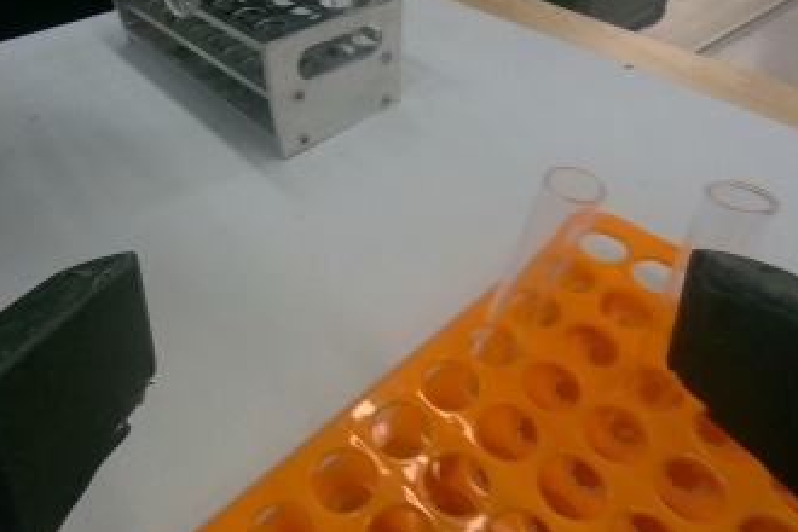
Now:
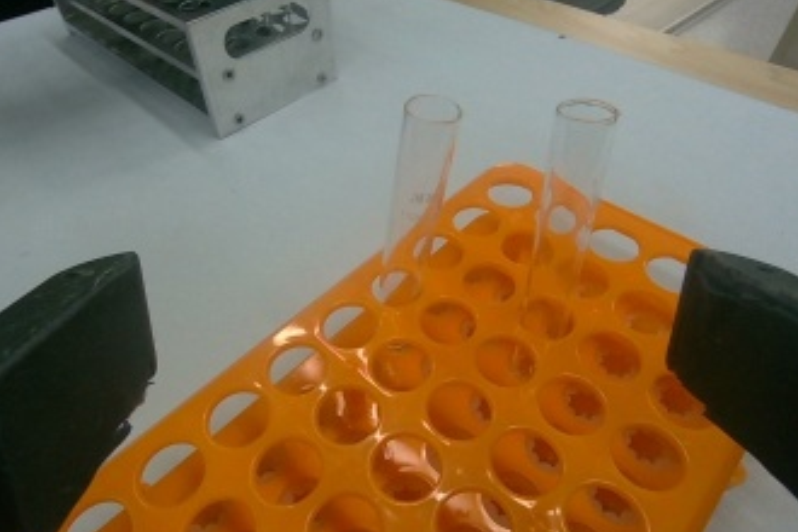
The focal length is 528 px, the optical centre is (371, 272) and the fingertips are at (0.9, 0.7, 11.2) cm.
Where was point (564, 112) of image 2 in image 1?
[717, 196]
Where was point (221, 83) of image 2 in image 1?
[290, 104]
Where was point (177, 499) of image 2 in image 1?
out of view
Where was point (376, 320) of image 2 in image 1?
[475, 379]
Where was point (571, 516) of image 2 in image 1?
out of view
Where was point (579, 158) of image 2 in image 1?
[728, 241]
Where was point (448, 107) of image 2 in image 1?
[591, 184]
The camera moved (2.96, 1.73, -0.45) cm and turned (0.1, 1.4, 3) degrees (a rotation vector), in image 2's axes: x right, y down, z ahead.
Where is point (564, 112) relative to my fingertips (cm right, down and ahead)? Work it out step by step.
In image 1: (717, 196)
Lens distortion: small
With the camera's turn undone = (717, 196) rotated by (-0.1, -1.4, -3) degrees = (694, 181)
Disparity in x = 694 - 564 = 130 px
Pixels from centre = 694 - 371 = 323 px
Depth = (focal length · move right - pixels from centre · move ahead) / disparity = (528 · 2.96 - 323 · (-0.45)) / 130 = (1562.88 - (-145.35)) / 130 = 1708.23 / 130 = 13.1 cm
Right of the camera = (x - centre x) · depth / focal length = (564 - 371) · 13.1 / 528 = 4.8 cm
Down from the camera = (y - centre y) · depth / focal length = (112 - 272) · 13.1 / 528 = -4.0 cm
Offset = (right, down, depth) - fingertips = (4.8, -4.0, 13.1) - (0.9, 0.7, 11.2) = (3.9, -4.7, 1.9) cm
Between the fingers? no
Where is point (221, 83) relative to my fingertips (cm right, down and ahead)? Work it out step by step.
In image 1: (290, 104)
Lens distortion: small
With the camera's turn undone = (290, 104) rotated by (-0.1, -1.4, -3) degrees = (268, 109)
Disparity in x = 268 - 221 = 47 px
Pixels from centre = 268 - 371 = -103 px
Depth = (focal length · move right - pixels from centre · move ahead) / disparity = (528 · 2.96 - (-103) · (-0.45)) / 47 = (1562.88 - 46.35) / 47 = 1516.53 / 47 = 32.3 cm
Right of the camera = (x - centre x) · depth / focal length = (221 - 371) · 32.3 / 528 = -9.2 cm
Down from the camera = (y - centre y) · depth / focal length = (83 - 272) · 32.3 / 528 = -11.6 cm
Offset = (right, down, depth) - fingertips = (-9.2, -11.6, 32.3) - (0.9, 0.7, 11.2) = (-10.1, -12.3, 21.1) cm
Between the fingers? no
